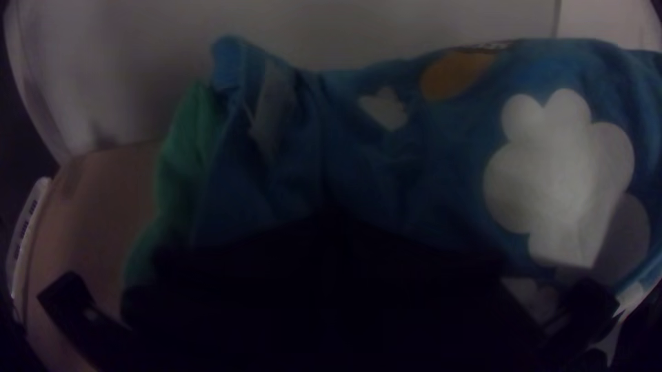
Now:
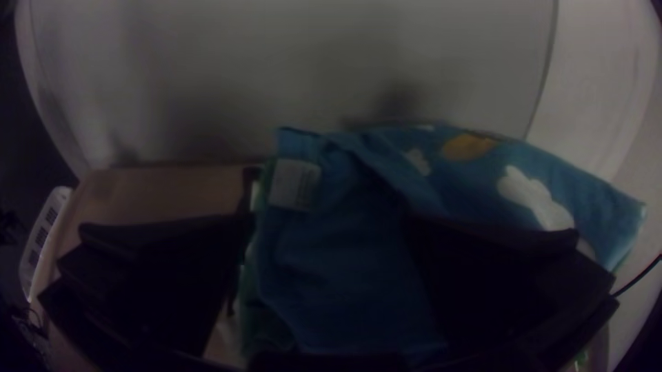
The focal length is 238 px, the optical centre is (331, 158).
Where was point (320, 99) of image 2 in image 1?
[301, 31]
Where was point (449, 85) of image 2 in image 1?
[457, 17]
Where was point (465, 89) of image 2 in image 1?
[475, 23]
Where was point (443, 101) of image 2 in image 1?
[449, 35]
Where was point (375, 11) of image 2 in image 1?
out of view
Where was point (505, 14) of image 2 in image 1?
out of view
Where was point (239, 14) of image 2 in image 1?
out of view
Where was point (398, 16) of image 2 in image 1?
out of view
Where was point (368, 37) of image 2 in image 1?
out of view
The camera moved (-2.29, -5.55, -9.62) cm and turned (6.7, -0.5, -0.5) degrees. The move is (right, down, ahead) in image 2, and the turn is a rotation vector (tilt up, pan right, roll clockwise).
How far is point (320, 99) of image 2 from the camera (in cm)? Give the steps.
In image 1: (301, 31)
Lens distortion: too large to triangulate
Estimated depth ~ 49.4 cm
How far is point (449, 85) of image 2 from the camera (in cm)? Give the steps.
In image 1: (457, 17)
Lens distortion: too large to triangulate
Estimated depth ~ 44.2 cm
